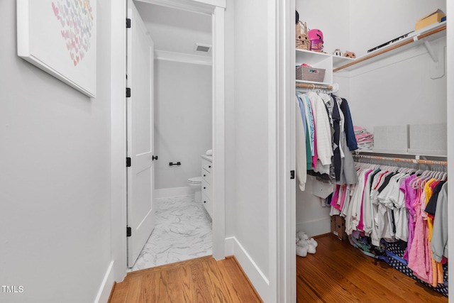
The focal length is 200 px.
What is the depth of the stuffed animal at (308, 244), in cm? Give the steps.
Edges: (303, 231), (303, 257)
True span: about 24.6 cm
Span in the image = 257 - 231 = 26 px
Depth = focal length * true span / span in the image = 200 * 24.6 / 26 = 189.2 cm
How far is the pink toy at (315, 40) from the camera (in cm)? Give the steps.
Edges: (314, 28), (317, 51)
True span: about 22.5 cm
Span in the image = sqrt((317 - 314)^2 + (51 - 28)^2) = 23 px
Depth = focal length * true span / span in the image = 200 * 22.5 / 23 = 195.7 cm
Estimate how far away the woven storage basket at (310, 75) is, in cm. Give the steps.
Edges: (295, 72), (324, 75)
True span: about 27.4 cm
Span in the image = sqrt((324 - 295)^2 + (75 - 72)^2) = 29 px
Depth = focal length * true span / span in the image = 200 * 27.4 / 29 = 189.0 cm
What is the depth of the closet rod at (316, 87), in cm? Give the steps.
Edges: (295, 85), (332, 87)
True span: about 35.3 cm
Span in the image = sqrt((332 - 295)^2 + (87 - 85)^2) = 37 px
Depth = focal length * true span / span in the image = 200 * 35.3 / 37 = 190.8 cm
